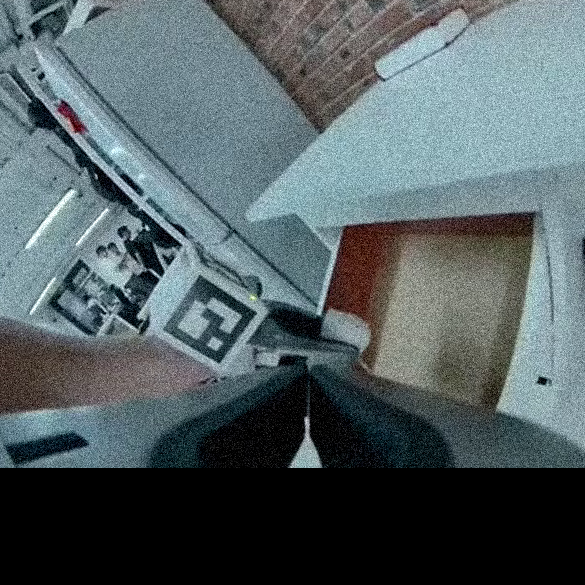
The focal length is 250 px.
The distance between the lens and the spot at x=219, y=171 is 728 millimetres.
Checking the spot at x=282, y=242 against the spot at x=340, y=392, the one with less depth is the spot at x=340, y=392.
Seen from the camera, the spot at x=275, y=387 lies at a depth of 84 millimetres.
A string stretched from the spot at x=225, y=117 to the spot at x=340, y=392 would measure 815 millimetres.
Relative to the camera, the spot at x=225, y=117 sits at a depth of 737 millimetres.
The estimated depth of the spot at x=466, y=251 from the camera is 301 millimetres.
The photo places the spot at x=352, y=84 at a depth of 726 millimetres.
